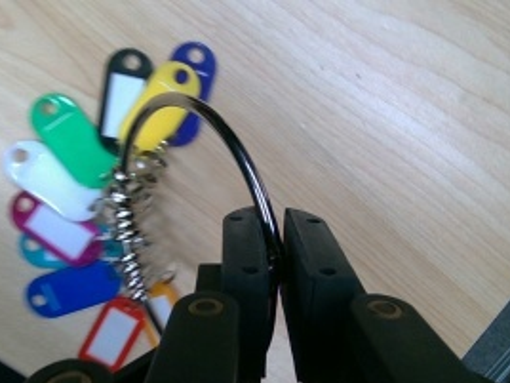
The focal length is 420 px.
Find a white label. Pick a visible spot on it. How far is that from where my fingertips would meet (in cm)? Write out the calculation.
Where the fingertips would meet: pixel (269, 252), depth ≈ 11.2 cm
White label: pixel (67, 237), depth ≈ 19.3 cm
Ahead = object depth - fingertip depth = 19.3 - 11.2 = 8.1 cm
Right of the fingertips ≈ -8.8 cm
Down from the fingertips ≈ -0.2 cm
Total distance = sqrt(ahead^2 + right^2 + down^2) = sqrt(8.1^2 + (-8.8)^2 + (-0.2)^2) = 12.0 cm
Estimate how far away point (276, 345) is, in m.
0.211
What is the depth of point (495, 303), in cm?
21.7
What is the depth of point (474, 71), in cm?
19.9
